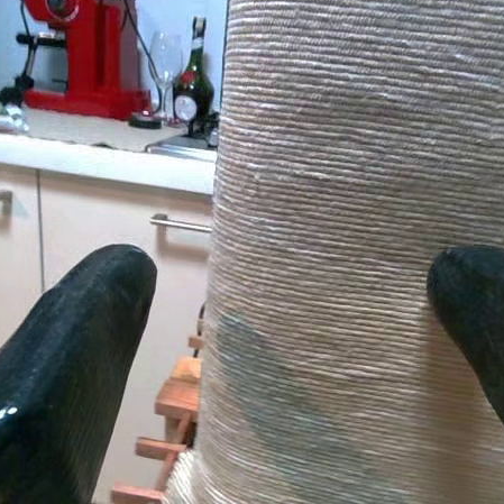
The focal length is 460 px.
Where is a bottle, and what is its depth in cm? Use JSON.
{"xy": [192, 91], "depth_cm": 93.7}
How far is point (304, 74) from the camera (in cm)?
9.7
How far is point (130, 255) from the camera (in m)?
0.094
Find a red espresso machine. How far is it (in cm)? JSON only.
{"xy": [90, 16], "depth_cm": 88.8}
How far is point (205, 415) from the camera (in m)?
0.141
